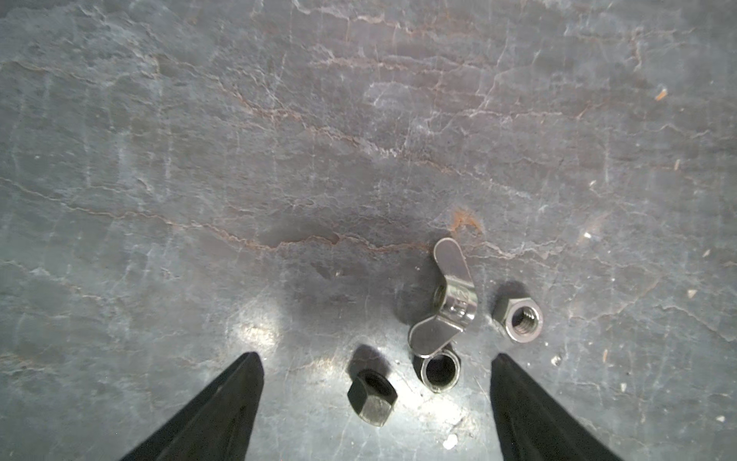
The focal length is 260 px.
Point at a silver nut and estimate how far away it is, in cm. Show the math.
Pixel: (518, 314)
Edge pixels: (507, 302), (537, 336)
Size in pixels = √((537 - 507)² + (336 - 302)²) = 45 px
True size ≈ 2.5 cm
Depth = focal length · true size / size in pixels = 260 · 2.5 / 45 = 14.4 cm
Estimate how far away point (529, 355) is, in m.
0.14
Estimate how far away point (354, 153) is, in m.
0.13
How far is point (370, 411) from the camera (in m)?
0.12
